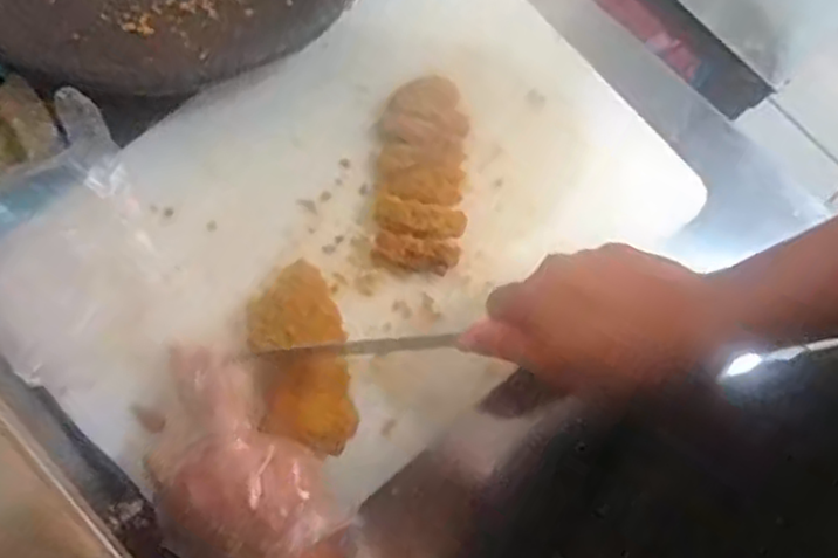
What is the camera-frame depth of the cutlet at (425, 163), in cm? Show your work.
Edge pixels: (421, 77), (416, 273)
Actual size parallel to the image plane ≈ 13.8 cm
Size in pixels = √((421 − 416)² + (273 − 77)²) = 196 px
Focal length ≈ 830 px
Distance = focal length × actual size / size in pixels = 830 × 13.8 / 196 = 58.4 cm
